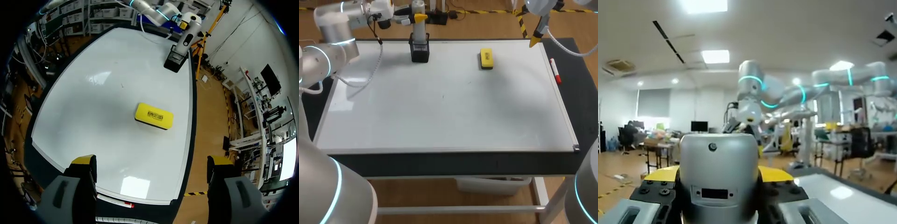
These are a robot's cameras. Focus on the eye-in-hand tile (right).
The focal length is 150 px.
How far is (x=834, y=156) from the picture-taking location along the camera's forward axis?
127.32 inches

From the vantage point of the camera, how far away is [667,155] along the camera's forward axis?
2.25 m

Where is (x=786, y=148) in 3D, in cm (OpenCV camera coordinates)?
(116.6, 107.6, 419.6)

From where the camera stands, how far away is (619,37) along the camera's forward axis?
65.85 inches

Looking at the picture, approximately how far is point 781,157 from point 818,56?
117.44 inches

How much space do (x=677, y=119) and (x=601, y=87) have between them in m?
2.92

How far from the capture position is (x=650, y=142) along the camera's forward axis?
1679mm

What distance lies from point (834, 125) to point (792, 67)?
235.7cm

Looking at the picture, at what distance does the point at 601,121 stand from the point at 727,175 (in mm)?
5202

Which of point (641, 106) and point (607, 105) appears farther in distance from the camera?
point (641, 106)

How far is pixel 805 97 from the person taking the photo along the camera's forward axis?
2.387ft

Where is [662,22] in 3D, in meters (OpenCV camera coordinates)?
(-1.288, -1.437, 1.719)

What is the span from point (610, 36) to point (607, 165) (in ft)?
8.97

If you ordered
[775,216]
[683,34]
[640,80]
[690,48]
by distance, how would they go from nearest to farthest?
[775,216], [683,34], [690,48], [640,80]

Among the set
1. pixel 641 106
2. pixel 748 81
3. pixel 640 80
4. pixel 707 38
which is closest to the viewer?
pixel 748 81

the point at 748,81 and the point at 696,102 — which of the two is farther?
the point at 696,102

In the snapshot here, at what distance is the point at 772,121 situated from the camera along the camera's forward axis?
173.7cm

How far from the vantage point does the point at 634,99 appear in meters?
4.24

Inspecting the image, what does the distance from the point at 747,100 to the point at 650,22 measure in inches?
91.53

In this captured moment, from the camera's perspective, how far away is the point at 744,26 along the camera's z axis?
220.0 centimetres

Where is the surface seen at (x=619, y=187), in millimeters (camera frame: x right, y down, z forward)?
(-1834, 1197, 1339)

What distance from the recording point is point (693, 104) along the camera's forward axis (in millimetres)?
4566
